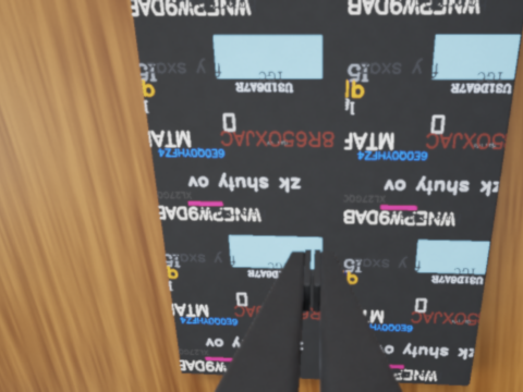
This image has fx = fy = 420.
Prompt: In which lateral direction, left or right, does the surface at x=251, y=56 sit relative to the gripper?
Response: left

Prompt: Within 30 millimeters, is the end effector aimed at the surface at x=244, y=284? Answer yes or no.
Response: No

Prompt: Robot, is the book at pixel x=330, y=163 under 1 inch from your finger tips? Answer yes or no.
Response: No

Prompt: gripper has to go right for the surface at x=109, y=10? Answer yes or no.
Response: No

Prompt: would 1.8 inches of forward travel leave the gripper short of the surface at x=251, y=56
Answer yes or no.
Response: Yes

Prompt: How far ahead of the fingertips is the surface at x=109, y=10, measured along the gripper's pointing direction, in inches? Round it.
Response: 3

